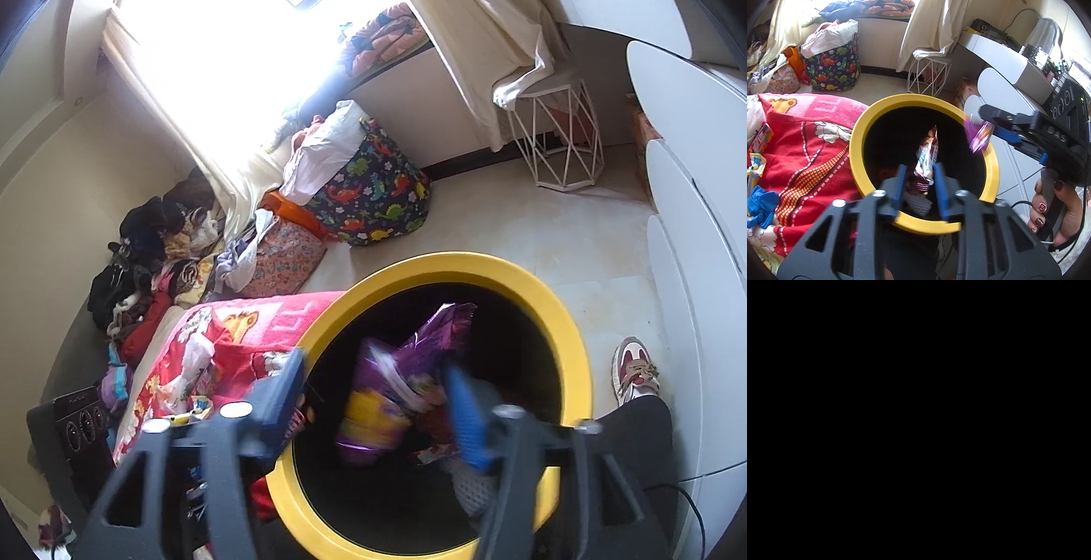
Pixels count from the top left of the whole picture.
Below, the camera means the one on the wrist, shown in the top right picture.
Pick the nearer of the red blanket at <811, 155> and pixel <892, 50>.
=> red blanket at <811, 155>
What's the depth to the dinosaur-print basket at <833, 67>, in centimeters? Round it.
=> 76
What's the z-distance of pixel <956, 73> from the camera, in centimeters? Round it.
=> 122
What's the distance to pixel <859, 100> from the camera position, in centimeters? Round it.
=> 100
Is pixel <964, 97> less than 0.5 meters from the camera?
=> nope
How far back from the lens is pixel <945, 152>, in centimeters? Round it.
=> 34
